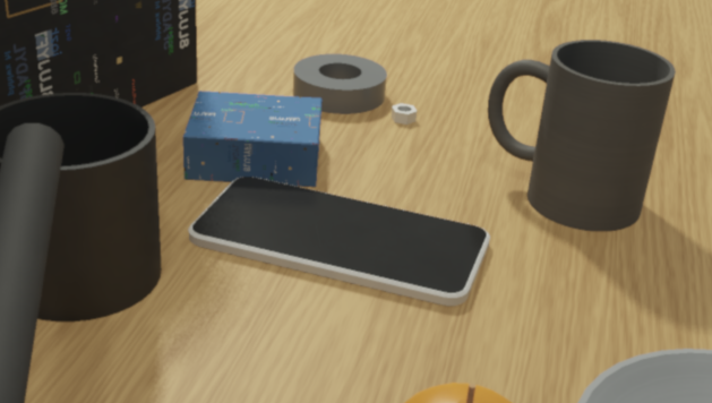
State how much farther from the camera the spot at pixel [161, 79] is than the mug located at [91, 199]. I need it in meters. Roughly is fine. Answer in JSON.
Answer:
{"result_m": 0.25}
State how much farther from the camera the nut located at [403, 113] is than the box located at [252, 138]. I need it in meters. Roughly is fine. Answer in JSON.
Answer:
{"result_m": 0.10}
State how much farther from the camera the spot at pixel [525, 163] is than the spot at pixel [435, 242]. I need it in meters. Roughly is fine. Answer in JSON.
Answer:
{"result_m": 0.11}
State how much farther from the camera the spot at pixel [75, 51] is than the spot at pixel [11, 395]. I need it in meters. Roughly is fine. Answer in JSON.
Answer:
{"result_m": 0.34}
